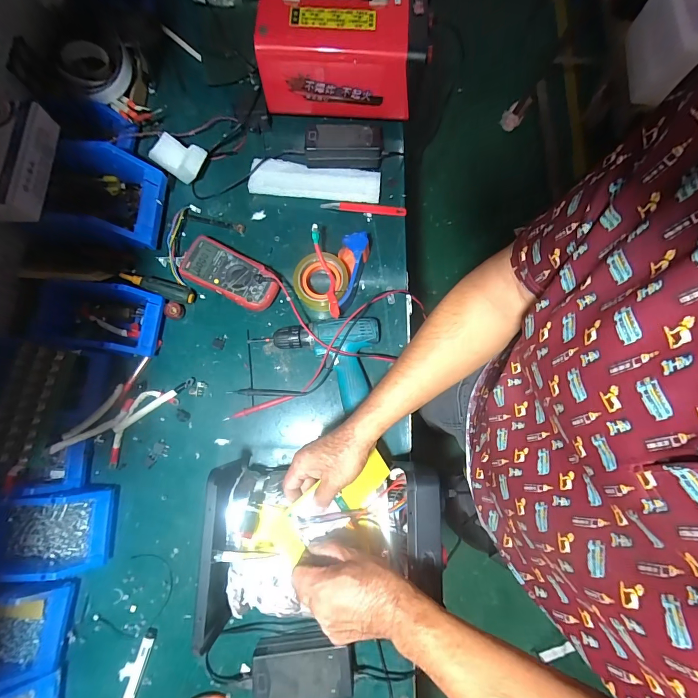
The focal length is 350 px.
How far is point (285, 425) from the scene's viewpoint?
2.097 feet

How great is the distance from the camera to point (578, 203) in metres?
0.262

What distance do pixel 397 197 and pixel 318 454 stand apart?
1.770 ft

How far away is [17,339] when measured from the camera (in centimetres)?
53.2

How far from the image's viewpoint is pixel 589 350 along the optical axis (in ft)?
0.706

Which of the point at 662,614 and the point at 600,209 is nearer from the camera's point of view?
the point at 662,614

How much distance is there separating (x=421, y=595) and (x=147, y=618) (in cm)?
48.8

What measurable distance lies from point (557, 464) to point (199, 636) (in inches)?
18.67

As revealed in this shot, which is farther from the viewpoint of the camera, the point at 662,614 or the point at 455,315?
the point at 455,315

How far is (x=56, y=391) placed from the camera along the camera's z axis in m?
0.554

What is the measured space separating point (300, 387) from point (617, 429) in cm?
50.8

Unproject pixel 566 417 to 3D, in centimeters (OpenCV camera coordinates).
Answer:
(14.6, 4.6, 23.7)

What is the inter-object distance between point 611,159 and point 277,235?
55.6cm

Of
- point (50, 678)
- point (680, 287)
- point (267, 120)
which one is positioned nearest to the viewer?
point (680, 287)

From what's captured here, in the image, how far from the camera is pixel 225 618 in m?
0.500

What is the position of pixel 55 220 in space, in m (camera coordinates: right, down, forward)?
(-0.480, -0.211, 0.579)

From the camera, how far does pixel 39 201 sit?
55.3 cm

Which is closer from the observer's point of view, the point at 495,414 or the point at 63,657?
the point at 495,414

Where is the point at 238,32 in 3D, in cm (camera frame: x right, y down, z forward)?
(-26.0, -74.5, 83.3)

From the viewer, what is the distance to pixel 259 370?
0.652m

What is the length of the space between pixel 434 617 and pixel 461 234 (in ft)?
5.043

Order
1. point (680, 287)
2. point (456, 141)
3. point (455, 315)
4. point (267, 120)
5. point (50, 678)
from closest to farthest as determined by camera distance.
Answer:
point (680, 287) → point (455, 315) → point (50, 678) → point (267, 120) → point (456, 141)

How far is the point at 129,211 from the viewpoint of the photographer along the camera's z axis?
65.8 centimetres
